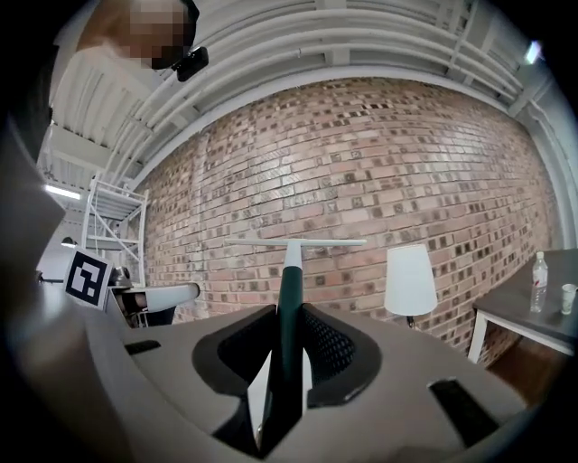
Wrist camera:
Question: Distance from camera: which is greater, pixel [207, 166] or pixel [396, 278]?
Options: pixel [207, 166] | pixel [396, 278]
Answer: pixel [207, 166]

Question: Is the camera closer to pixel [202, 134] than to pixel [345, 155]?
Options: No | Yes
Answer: No

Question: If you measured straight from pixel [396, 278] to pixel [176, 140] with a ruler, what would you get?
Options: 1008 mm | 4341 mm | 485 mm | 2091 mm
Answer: 2091 mm

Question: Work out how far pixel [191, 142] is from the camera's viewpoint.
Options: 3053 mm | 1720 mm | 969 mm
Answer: 969 mm

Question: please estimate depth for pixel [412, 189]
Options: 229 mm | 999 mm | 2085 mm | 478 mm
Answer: 478 mm

